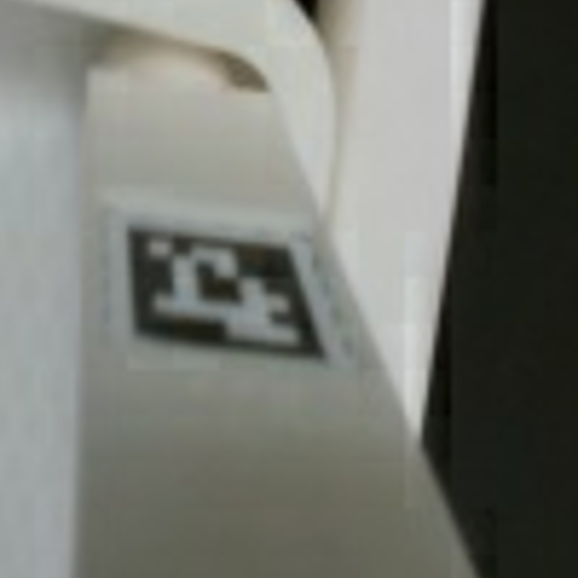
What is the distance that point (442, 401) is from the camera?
20.3 cm

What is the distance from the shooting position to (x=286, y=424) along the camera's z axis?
8.3 centimetres

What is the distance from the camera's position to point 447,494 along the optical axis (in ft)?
0.69

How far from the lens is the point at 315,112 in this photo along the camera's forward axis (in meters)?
0.15

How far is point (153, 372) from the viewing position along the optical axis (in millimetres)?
85

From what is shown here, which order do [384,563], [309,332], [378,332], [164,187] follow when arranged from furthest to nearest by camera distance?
[378,332]
[164,187]
[309,332]
[384,563]

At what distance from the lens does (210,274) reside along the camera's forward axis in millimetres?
102

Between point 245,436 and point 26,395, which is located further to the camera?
point 26,395

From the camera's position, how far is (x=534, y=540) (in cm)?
21.6

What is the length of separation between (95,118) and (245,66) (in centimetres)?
3.1

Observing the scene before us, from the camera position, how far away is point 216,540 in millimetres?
70

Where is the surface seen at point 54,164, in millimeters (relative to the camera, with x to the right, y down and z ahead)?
(-45, -14, 173)

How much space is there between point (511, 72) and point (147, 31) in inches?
3.08

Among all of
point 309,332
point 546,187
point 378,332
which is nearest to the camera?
point 309,332

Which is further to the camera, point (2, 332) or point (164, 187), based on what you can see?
point (2, 332)

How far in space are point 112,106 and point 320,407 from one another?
62mm

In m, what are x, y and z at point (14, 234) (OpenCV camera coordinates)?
(-0.054, -0.006, 0.174)

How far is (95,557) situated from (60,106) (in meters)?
0.11

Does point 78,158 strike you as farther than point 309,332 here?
Yes

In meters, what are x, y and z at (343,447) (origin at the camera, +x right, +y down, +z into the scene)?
(0.005, 0.008, 0.082)

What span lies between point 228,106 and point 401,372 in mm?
44

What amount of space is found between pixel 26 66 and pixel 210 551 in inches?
4.49

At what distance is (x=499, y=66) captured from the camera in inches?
7.47
